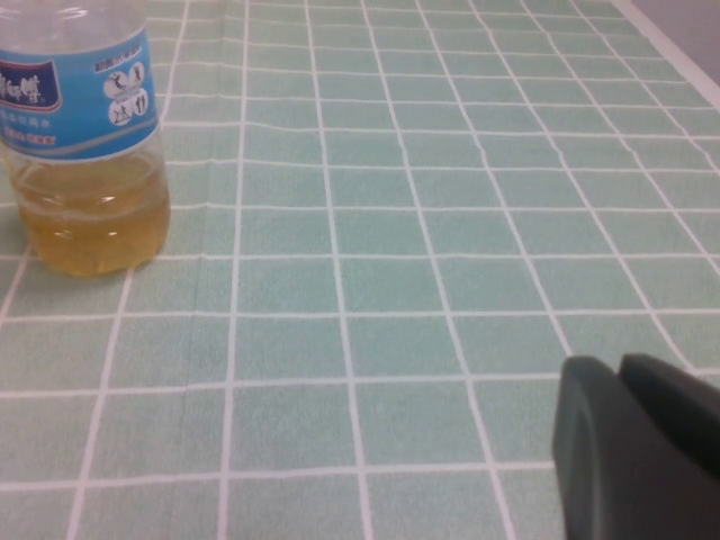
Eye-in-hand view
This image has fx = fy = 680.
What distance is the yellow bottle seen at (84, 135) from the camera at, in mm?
about 224 mm
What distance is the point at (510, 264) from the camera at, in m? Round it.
about 0.28 m
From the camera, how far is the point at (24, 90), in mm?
about 212 mm
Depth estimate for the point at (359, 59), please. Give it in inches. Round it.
about 17 in
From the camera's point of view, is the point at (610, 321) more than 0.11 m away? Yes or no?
yes
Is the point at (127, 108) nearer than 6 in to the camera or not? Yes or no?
no
